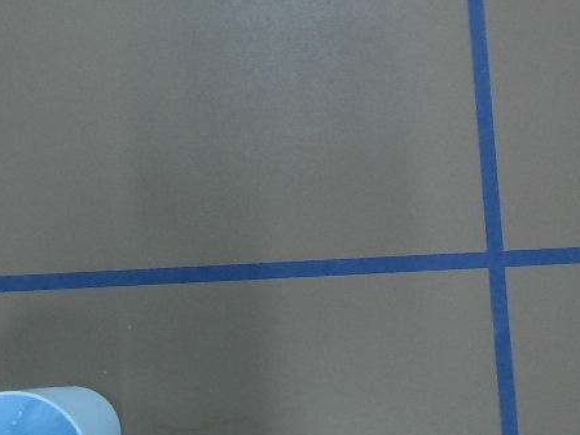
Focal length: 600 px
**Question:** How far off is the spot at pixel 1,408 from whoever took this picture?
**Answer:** 31 centimeters

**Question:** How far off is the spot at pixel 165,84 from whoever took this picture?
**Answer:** 38 centimeters

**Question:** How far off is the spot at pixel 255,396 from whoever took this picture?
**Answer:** 36 centimeters

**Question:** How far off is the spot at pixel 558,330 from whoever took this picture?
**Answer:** 36 centimeters

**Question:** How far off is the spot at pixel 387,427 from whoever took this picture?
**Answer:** 36 centimeters

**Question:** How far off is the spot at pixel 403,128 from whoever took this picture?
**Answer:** 38 centimeters

